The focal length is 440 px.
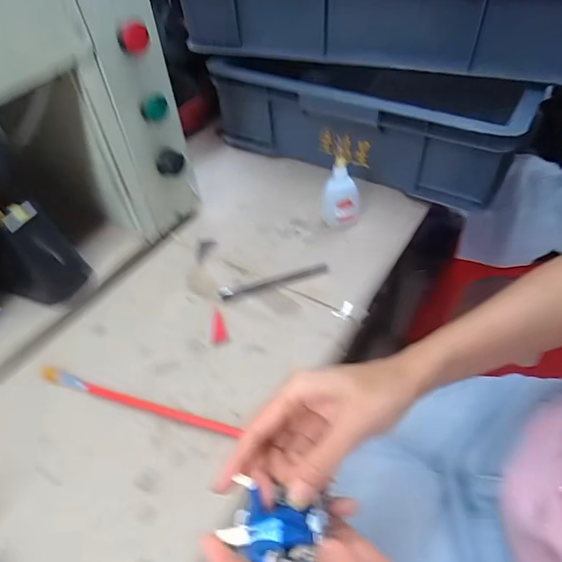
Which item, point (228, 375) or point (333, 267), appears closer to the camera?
point (228, 375)

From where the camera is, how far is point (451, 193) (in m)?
0.547

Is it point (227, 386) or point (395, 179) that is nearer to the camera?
point (227, 386)

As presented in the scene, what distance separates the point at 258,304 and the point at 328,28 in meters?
0.375

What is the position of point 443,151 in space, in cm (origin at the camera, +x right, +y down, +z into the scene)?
(20.1, -15.9, 53.8)

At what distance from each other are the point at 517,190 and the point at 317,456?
638 millimetres

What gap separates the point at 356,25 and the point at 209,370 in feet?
1.536

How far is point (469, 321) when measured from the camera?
336 millimetres

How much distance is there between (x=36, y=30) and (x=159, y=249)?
0.828 feet

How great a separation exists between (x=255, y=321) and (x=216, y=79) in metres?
0.368

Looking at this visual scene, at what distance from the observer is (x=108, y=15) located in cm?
39.1

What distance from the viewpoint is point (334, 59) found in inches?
24.07

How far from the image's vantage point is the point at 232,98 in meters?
0.614

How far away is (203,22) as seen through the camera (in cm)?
60.6

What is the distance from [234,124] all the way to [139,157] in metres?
0.212

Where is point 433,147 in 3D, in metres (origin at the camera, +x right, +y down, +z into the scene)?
(0.190, -0.166, 0.542)

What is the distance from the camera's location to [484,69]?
52.1 cm

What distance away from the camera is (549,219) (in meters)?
0.708

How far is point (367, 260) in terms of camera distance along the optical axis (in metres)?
0.514

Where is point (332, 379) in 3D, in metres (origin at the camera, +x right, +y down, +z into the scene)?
(0.033, 0.064, 0.283)

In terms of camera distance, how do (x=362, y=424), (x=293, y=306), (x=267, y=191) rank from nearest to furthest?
(x=362, y=424) → (x=293, y=306) → (x=267, y=191)

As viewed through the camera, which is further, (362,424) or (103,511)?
(103,511)

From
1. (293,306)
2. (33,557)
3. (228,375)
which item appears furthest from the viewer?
(293,306)
